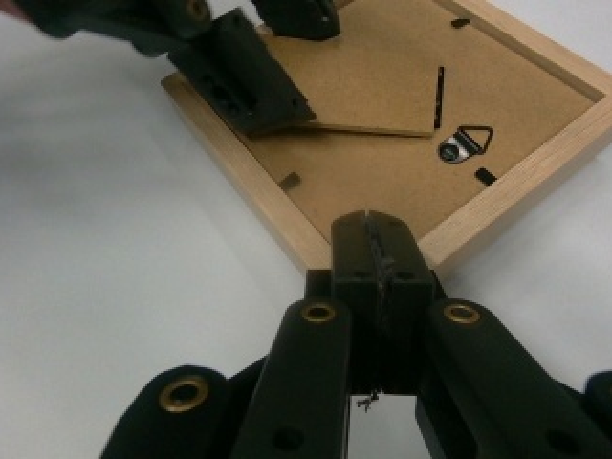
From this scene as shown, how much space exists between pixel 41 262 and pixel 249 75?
0.378 feet

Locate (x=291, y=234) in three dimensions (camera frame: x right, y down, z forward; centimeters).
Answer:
(-0.4, 0.1, 12.2)

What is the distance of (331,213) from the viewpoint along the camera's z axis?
0.417 ft

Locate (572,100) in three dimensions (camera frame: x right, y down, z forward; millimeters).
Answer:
(89, -43, 134)

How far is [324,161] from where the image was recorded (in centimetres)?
13.6

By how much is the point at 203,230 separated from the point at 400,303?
10.6cm

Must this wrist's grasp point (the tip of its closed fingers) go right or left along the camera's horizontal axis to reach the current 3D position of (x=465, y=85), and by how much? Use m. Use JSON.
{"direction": "right", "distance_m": 0.042}

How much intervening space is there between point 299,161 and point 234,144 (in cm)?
2.3

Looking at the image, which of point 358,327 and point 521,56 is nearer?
point 358,327

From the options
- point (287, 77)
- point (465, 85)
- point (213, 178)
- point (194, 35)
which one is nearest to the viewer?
point (194, 35)

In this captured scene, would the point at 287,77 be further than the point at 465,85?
No

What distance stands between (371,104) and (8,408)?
0.157 meters

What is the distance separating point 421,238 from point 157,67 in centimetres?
16.2

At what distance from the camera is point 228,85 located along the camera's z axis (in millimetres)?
114

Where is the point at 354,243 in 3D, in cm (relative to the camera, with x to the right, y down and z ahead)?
(1.0, 0.3, 8.4)

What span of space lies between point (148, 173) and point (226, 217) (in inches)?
1.71

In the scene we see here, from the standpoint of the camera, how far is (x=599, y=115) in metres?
0.125

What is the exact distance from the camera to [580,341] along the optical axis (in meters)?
0.124

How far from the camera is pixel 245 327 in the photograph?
5.56 inches

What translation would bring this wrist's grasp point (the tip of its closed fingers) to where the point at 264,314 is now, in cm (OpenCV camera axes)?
(-2.8, 2.3, 3.1)

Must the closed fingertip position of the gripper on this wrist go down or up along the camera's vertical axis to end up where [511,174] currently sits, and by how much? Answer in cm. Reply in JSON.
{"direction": "up", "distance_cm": 2.3}

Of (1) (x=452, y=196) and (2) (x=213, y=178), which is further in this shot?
(2) (x=213, y=178)

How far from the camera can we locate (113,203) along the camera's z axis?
0.173 m

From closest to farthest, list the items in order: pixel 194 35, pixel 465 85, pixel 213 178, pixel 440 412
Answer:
pixel 440 412 → pixel 194 35 → pixel 465 85 → pixel 213 178

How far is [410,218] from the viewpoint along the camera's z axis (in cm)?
12.2

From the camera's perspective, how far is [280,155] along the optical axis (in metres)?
0.140

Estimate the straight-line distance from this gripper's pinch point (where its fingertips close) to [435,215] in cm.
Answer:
2.8
